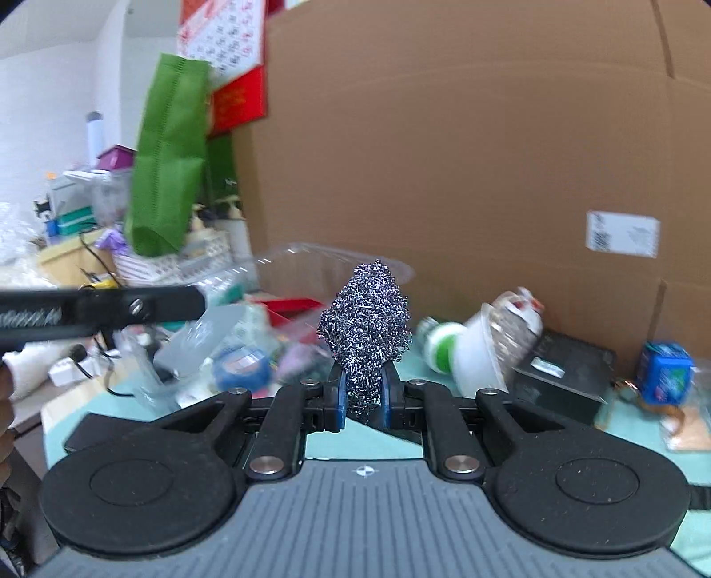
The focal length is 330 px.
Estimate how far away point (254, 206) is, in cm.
57.8
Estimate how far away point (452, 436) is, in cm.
6.7
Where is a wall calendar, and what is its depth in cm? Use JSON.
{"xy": [221, 38], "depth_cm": 46.9}
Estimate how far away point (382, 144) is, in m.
0.39
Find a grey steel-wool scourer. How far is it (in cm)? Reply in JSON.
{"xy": [365, 320], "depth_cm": 14.7}
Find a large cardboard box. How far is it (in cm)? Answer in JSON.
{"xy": [467, 177], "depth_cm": 34.6}
